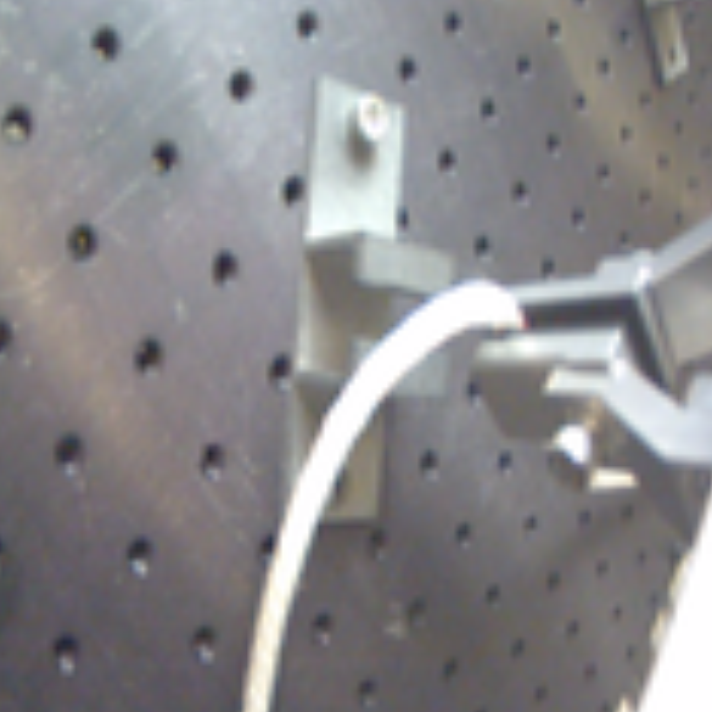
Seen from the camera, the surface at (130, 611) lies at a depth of 13.3 cm.
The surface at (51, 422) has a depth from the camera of 12.2 cm.
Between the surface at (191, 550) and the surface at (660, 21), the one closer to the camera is the surface at (191, 550).
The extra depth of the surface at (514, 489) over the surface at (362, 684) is 2.8 cm.
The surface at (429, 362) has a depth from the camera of 14.6 cm.
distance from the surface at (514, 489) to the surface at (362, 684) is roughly 7.0 cm
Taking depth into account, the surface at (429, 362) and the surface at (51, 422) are 8.4 cm apart.
